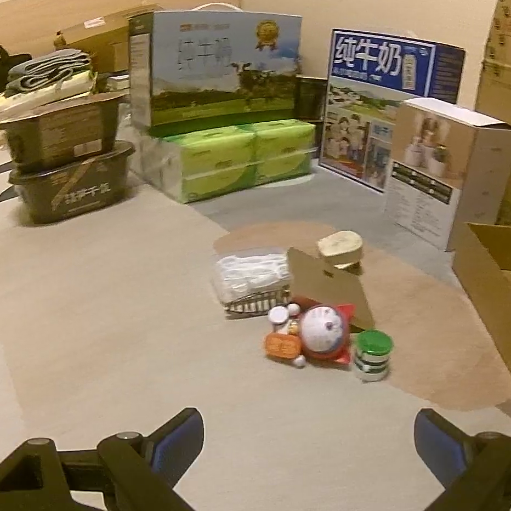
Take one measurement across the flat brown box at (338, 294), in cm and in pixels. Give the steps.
True span ≈ 9.3 cm
Edges: (288, 265), (371, 313)
Apparent span = √((371 - 288)² + (313 - 265)²) = 96 px
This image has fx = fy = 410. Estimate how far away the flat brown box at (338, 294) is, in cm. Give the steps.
Depth = focal length × true span / apparent span = 410 × 9.3 / 96 = 39.7 cm
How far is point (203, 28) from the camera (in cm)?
48.1
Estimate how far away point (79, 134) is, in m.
0.47
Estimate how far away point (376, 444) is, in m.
0.29
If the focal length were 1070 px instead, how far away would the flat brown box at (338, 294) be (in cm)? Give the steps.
Depth = focal length × true span / apparent span = 1070 × 9.3 / 96 = 103.7 cm
